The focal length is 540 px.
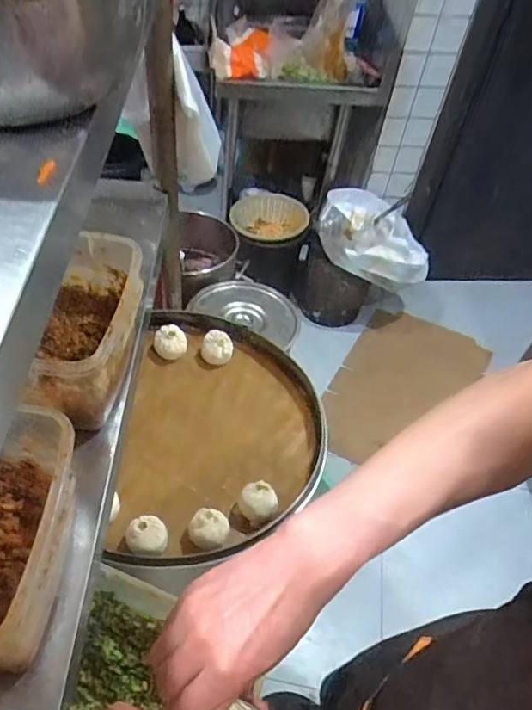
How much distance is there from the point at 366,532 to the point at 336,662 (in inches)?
46.21

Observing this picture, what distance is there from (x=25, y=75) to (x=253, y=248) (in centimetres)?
156.3

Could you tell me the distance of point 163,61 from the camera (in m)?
0.691

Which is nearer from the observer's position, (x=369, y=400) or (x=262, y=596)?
(x=262, y=596)

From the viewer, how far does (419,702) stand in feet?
1.280

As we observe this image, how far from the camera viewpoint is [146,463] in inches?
30.76

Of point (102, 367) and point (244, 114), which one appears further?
point (244, 114)

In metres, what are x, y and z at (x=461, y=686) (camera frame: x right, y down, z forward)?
(0.138, 0.235, 0.361)

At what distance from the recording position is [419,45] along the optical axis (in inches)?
65.08

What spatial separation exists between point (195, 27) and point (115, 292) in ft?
5.451

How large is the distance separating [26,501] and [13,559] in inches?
2.33

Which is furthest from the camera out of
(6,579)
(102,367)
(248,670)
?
(102,367)

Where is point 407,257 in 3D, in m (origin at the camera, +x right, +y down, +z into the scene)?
(0.457, -0.293, 1.988)

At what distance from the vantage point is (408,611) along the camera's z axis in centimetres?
145.9

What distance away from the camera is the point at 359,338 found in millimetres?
2155

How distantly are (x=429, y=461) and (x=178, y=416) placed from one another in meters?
0.544

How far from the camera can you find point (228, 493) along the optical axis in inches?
30.60

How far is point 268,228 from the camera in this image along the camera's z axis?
204.6cm

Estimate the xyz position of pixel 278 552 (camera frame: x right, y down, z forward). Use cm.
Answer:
(0.9, 14.2, 36.5)

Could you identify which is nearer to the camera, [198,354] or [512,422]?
[512,422]

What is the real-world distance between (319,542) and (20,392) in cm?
31.3

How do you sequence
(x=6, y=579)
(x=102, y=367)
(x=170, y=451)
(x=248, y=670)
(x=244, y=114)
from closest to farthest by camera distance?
1. (x=248, y=670)
2. (x=6, y=579)
3. (x=102, y=367)
4. (x=170, y=451)
5. (x=244, y=114)

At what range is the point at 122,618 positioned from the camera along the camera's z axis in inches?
24.14
